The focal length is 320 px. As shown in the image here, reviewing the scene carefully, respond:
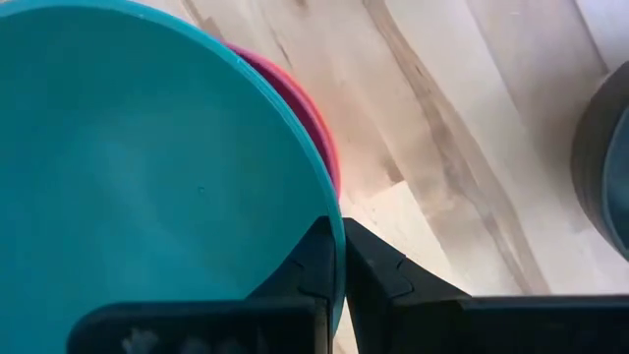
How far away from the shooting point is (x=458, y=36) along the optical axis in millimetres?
212

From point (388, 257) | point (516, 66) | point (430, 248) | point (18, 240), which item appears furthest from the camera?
point (430, 248)

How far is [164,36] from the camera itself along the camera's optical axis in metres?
0.090

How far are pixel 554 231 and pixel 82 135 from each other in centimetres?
29.2

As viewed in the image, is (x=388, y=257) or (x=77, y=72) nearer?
(x=388, y=257)

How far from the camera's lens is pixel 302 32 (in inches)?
8.88

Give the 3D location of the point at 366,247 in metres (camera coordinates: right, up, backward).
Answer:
(0.014, -0.018, -0.082)

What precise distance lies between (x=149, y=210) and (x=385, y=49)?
0.589 ft

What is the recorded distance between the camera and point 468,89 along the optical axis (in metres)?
0.219

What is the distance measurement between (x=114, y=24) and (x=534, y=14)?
0.775 feet

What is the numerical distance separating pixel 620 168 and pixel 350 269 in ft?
0.743

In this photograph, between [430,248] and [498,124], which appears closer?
[498,124]

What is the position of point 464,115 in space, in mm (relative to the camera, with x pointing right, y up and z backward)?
(106, 42, -223)

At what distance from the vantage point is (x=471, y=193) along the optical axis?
0.235 metres

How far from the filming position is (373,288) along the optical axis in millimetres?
70

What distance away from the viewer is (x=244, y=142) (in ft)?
0.354

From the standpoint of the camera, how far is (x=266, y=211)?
0.117m

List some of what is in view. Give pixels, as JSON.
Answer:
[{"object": "magenta bowl", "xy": [292, 90]}]
